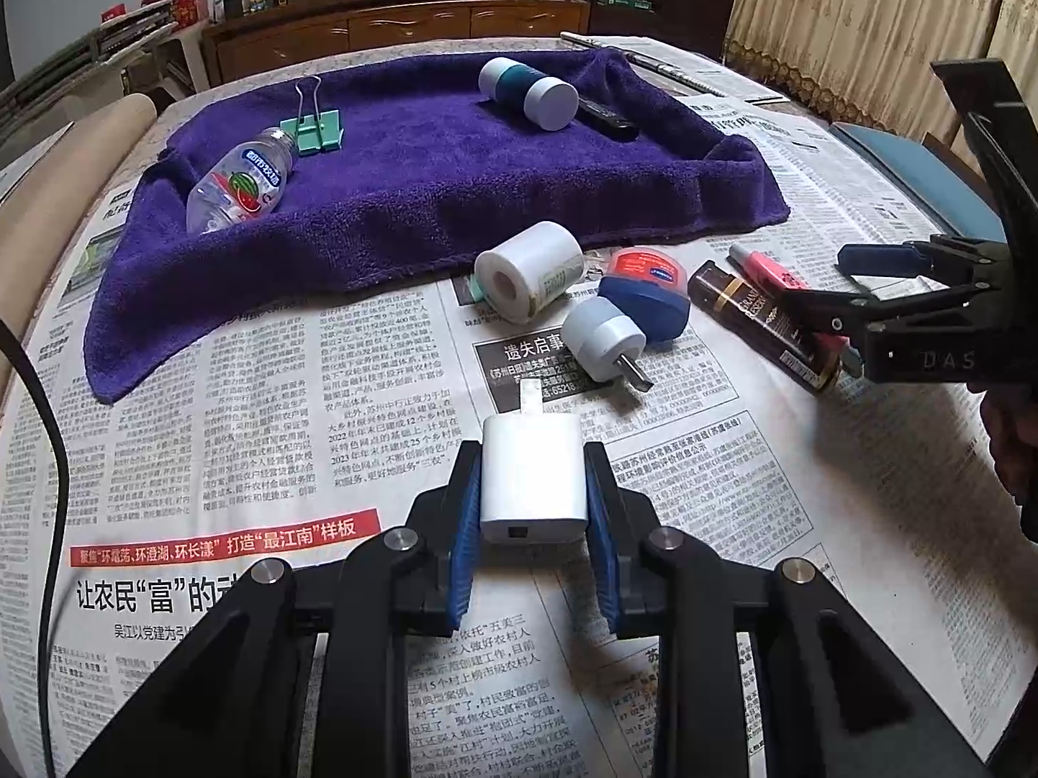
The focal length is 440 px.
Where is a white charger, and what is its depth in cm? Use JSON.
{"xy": [531, 451], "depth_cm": 10.3}
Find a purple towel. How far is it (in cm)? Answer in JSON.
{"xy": [463, 152], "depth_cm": 24.3}
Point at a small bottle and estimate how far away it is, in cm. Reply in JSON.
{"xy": [243, 185], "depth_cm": 17.1}
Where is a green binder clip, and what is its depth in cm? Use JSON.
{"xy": [315, 132], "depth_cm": 23.6}
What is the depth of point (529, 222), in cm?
17.8
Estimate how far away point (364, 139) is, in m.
0.251
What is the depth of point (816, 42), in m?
1.667
